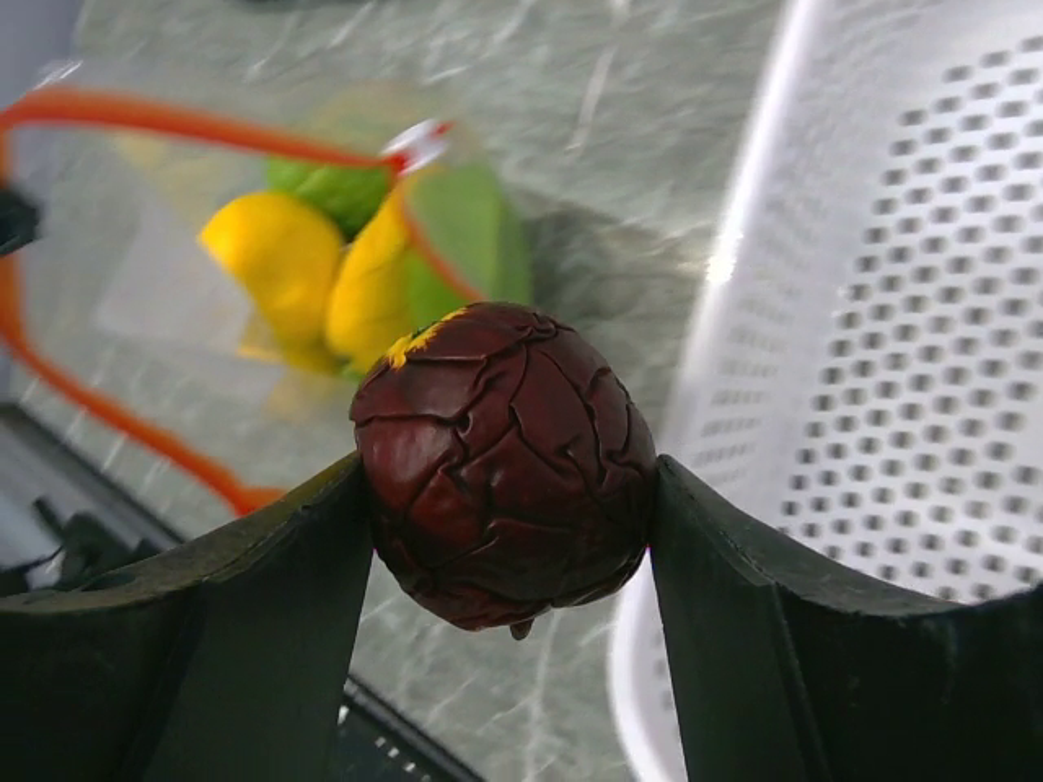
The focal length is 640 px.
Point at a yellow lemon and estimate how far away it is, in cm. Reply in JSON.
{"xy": [269, 240], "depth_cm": 29.9}
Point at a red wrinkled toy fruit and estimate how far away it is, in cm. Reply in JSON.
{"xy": [509, 452], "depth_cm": 11.8}
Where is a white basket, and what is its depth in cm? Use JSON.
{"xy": [856, 403], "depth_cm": 26.4}
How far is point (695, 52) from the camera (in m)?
0.30
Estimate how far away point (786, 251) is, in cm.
23.8
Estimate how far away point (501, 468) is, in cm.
11.7
